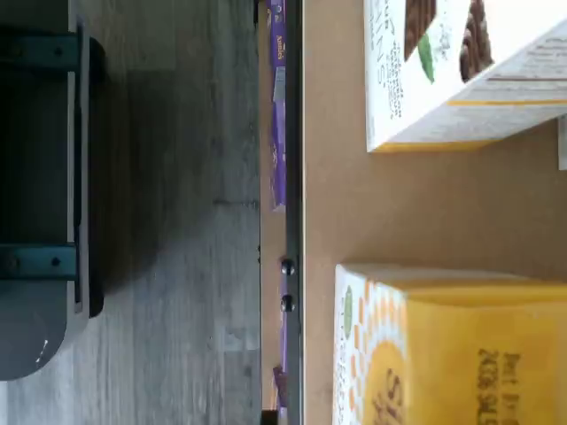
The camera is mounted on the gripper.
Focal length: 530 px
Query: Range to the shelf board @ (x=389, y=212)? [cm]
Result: ~25.1 cm
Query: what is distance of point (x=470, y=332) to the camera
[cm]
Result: ~11.5 cm
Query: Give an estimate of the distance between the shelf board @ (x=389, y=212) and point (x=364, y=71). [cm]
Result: ~6.8 cm
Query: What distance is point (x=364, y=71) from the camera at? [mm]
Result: ~253 mm
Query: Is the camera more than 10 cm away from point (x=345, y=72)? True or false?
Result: true
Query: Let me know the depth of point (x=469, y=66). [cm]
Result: ~13.5 cm
